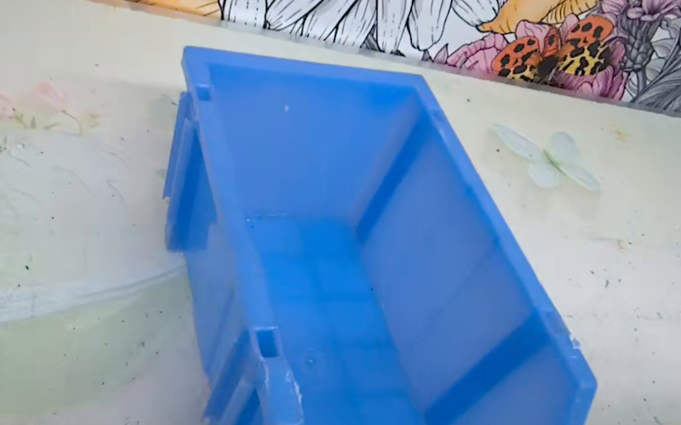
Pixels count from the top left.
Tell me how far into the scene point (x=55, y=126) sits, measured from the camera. 0.391 m.
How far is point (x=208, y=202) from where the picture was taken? About 0.286 m from the camera.
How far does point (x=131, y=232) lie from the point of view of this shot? That's 0.355 m.
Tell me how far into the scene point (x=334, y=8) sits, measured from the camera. It's roughly 0.604 m from the lens.
